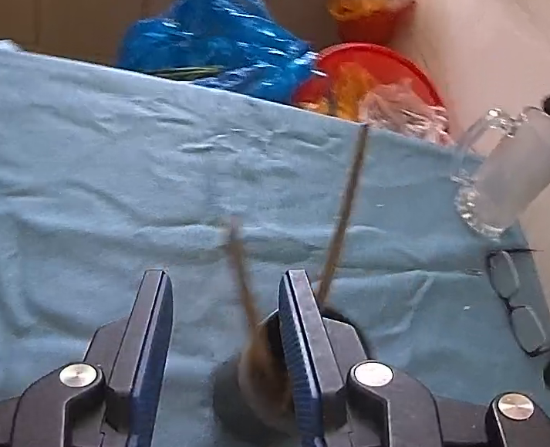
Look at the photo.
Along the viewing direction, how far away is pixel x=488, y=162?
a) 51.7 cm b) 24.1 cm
a
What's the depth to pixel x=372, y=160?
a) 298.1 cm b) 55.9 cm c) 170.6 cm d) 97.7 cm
b
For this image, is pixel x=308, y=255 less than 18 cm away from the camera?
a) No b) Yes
a
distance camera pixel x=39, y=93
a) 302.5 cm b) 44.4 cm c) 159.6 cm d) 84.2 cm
b
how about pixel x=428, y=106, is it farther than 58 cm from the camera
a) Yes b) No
a
